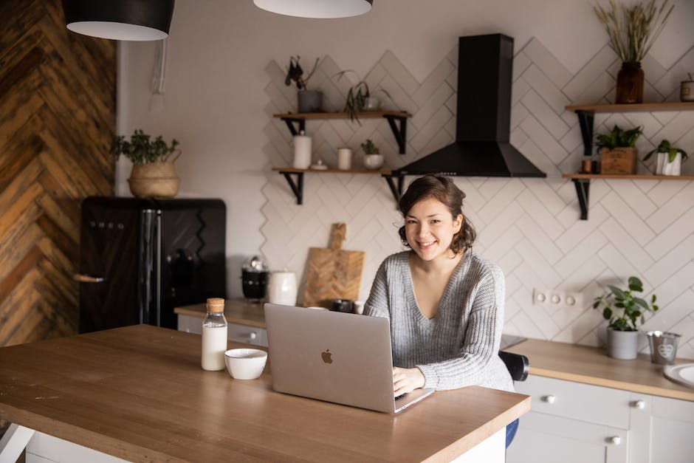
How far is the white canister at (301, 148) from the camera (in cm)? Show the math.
Opposite edges: (302, 131), (301, 169)
Real size ≈ 21.2 cm
Apparent size = √((302 − 301)² + (169 − 131)²) = 38 px
Focal length ≈ 730 px
Depth = focal length × real size ÷ apparent size = 730 × 21.2 ÷ 38 = 407.3 cm
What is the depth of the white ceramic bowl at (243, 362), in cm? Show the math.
Opposite edges: (224, 362), (266, 362)
Real size ≈ 12.2 cm
Apparent size = 266 − 224 = 42 px
Depth = focal length × real size ÷ apparent size = 730 × 12.2 ÷ 42 = 212.0 cm
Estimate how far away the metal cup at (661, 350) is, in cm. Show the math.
Opposite edges: (663, 331), (663, 365)
Real size ≈ 14.3 cm
Apparent size = 365 − 331 = 34 px
Depth = focal length × real size ÷ apparent size = 730 × 14.3 ÷ 34 = 307.0 cm
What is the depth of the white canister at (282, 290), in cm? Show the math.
Opposite edges: (282, 271), (282, 304)
Real size ≈ 19.0 cm
Apparent size = 304 − 271 = 33 px
Depth = focal length × real size ÷ apparent size = 730 × 19.0 ÷ 33 = 420.3 cm
